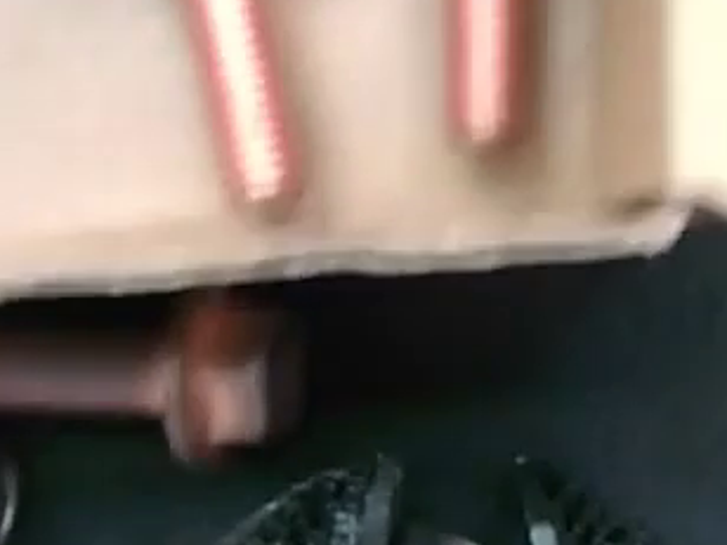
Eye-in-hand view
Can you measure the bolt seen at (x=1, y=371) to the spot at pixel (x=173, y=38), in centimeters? ~4.2 centimeters
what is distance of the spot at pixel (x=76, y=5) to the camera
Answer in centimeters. The camera is 13.0 centimeters from the spot at pixel (x=76, y=5).
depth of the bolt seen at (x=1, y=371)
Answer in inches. Roughly 4.6 inches.
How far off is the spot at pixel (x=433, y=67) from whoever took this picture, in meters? 0.124 meters from the camera.
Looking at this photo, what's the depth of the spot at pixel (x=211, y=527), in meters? It's 0.130 meters away.
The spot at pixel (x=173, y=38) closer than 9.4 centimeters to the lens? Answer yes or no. no
